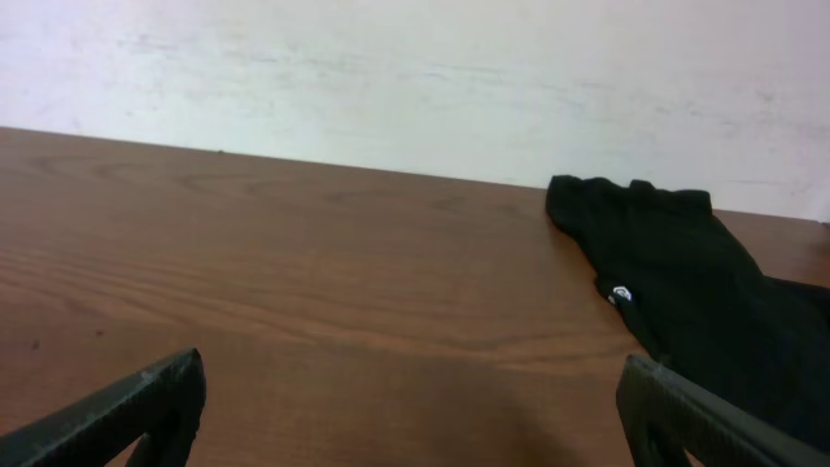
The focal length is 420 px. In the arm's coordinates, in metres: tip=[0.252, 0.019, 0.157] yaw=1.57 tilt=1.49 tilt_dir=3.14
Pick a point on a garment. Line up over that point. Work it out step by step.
Garment: pixel (724, 322)
Where the gripper would land: below the image
Gap right in the image ≈ 0.284 m
Gap up in the image ≈ 0.219 m
Image right, in the arm's axes = (cos(yaw), sin(yaw)) = (cos(1.57), sin(1.57)) = (0.001, 1.000)
Image up, in the arm's axes = (-sin(yaw), cos(yaw)) = (-1.000, 0.001)
Move = gap right * image right + gap up * image up = 0.284 * (0.001, 1.000) + 0.219 * (-1.000, 0.001) = (-0.219, 0.284) m
Goal = tip + move = (0.252, 0.019) + (-0.219, 0.284) = (0.033, 0.303) m
Length of the move = sqrt((-0.219)^2 + 0.284^2) = 0.359 m
Lined up already (within 0.02 m)? 0.359 >= 0.02, so no
